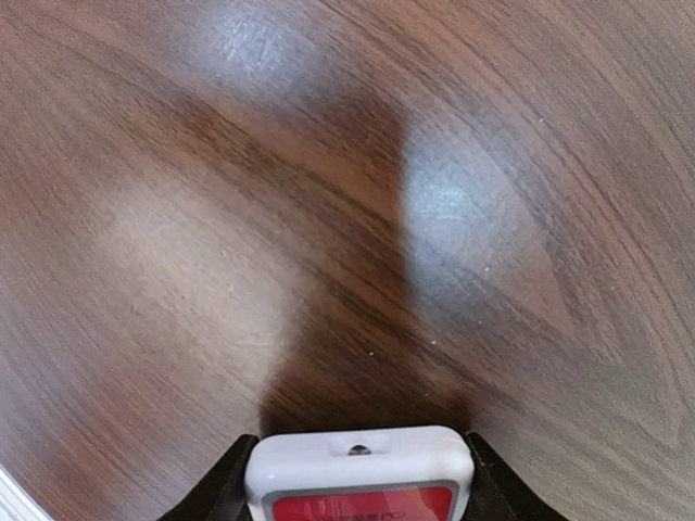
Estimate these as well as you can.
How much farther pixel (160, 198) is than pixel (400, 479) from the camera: 0.9 in.
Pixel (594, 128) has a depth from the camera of 3.0 in.
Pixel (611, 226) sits 3.2 in from the camera.
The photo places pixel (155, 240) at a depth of 3.6 in.
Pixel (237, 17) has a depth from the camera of 3.1 in.
